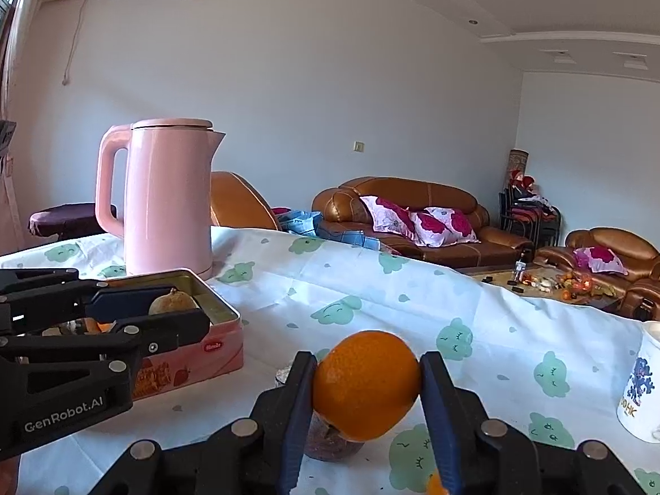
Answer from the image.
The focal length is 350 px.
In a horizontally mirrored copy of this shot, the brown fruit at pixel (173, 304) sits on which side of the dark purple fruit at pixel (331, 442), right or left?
right
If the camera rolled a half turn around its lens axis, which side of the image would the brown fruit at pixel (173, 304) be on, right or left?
right
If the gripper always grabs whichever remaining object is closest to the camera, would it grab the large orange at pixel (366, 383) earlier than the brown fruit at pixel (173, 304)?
yes
